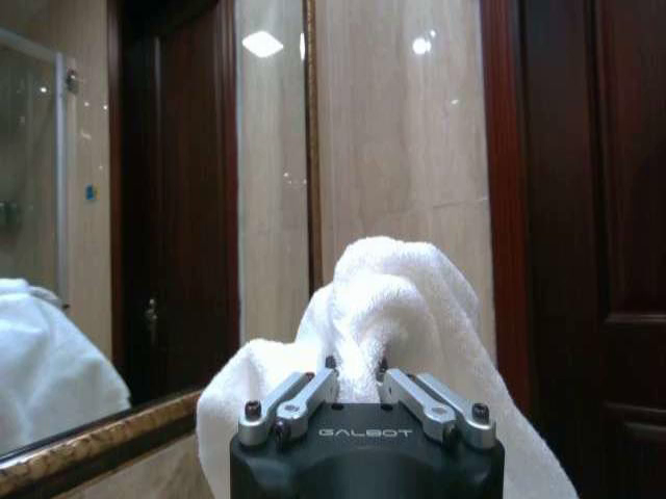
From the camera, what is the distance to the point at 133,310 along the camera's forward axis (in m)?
1.464

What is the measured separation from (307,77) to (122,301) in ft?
3.770

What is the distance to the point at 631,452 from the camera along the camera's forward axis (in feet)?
2.229

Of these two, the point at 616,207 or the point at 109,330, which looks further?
the point at 109,330

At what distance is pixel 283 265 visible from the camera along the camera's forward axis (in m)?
1.023

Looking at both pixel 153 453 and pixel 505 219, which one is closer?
pixel 153 453

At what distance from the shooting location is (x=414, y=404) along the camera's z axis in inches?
5.51

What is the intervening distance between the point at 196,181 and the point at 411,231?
97.3 cm

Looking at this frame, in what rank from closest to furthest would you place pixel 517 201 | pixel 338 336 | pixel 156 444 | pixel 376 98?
pixel 338 336
pixel 156 444
pixel 517 201
pixel 376 98

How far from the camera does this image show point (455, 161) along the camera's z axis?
77.7 centimetres

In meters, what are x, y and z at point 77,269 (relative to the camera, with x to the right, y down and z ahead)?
(-1.260, 0.065, 1.632)

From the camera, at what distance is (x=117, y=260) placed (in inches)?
57.57

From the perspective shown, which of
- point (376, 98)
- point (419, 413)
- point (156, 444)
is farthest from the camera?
point (376, 98)

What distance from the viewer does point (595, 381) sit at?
709 millimetres

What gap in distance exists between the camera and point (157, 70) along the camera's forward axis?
1.551 metres

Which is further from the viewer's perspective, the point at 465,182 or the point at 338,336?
the point at 465,182

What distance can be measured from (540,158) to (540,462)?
0.700m

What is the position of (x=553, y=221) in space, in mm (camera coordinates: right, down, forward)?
(479, -50, 752)

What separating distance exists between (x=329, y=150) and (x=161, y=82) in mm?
1039

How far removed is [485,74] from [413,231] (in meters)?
0.296

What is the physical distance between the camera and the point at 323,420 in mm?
137

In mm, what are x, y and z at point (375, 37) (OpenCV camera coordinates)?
(99, -425, 896)

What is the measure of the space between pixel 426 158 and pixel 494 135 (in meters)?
0.158
